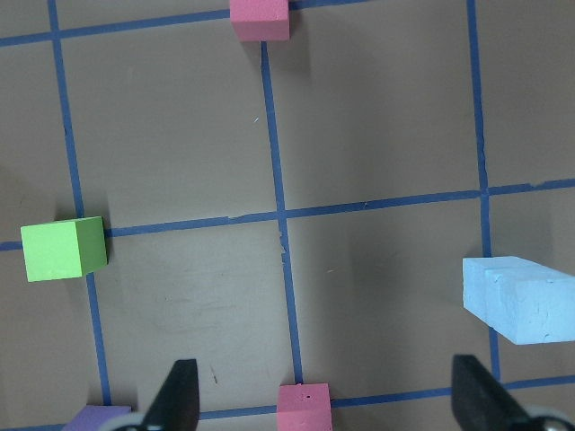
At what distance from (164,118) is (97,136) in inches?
3.29

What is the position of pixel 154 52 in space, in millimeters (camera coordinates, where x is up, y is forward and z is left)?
(192, 486, 157)

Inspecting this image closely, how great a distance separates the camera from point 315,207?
0.49 m

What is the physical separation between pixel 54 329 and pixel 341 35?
49.5cm

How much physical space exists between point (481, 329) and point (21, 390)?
0.57 metres

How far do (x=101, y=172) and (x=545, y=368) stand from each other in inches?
23.11

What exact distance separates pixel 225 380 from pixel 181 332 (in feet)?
0.26

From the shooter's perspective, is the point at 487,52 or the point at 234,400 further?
the point at 234,400

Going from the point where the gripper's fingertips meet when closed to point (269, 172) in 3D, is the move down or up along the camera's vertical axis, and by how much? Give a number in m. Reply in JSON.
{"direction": "up", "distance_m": 0.110}

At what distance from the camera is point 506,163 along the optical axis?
0.49 m

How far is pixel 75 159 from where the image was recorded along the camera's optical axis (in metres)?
0.50

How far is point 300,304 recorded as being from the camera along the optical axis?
1.654 ft

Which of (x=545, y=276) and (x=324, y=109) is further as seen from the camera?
(x=324, y=109)

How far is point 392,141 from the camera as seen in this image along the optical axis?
48.8 cm

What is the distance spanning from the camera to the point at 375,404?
51.1 centimetres

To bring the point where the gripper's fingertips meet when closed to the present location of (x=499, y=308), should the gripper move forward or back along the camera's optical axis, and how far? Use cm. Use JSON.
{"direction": "forward", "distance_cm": 25.8}

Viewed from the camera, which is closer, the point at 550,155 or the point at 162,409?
the point at 162,409

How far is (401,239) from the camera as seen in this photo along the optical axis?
496 millimetres

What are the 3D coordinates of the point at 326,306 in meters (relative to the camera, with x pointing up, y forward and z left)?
(-0.108, 0.504, -0.044)

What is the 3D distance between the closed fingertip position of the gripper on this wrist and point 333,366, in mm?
373

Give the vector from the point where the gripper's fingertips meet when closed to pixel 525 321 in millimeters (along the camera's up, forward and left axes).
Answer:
(-40, 225, -205)

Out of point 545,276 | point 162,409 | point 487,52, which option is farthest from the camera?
point 487,52

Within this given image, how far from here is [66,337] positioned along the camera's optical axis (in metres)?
0.51

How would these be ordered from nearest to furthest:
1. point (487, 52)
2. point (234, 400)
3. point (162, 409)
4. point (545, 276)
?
point (162, 409) → point (545, 276) → point (487, 52) → point (234, 400)

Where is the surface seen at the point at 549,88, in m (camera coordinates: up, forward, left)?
(0.149, 0.480, -0.300)

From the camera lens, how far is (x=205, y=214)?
49.9 centimetres

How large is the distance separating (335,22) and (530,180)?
0.958 ft
